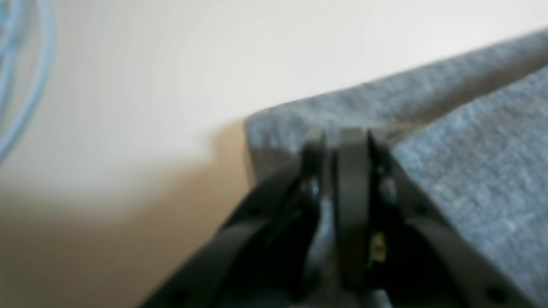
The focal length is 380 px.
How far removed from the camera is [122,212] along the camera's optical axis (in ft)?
0.695

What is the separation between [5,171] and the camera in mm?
236

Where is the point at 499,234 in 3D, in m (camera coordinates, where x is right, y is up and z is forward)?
(0.098, -0.035, 0.147)

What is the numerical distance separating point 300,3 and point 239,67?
44 millimetres

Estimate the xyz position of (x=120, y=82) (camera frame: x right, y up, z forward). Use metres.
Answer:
(-0.078, 0.037, 0.217)

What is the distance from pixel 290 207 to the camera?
0.305 ft

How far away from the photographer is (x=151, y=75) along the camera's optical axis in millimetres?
212

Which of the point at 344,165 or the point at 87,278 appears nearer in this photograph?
the point at 344,165

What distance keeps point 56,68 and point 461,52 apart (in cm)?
21.3

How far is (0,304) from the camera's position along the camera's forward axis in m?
0.232

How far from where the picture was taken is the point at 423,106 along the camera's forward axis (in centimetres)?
16.9

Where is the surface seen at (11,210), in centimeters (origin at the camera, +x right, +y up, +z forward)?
(-14.2, -3.2, 23.3)

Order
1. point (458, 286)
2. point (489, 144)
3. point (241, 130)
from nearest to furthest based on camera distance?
point (458, 286), point (489, 144), point (241, 130)

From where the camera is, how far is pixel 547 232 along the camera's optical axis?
151 millimetres

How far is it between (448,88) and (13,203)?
9.42 inches

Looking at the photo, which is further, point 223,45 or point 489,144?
point 223,45

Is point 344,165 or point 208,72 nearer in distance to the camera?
point 344,165

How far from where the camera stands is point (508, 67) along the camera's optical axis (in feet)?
0.521

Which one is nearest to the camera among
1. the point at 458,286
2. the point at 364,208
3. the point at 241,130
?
the point at 458,286

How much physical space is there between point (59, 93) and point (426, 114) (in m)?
0.195

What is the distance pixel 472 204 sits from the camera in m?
0.136

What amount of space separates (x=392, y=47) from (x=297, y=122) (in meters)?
0.057

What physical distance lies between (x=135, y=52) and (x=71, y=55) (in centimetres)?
3.9
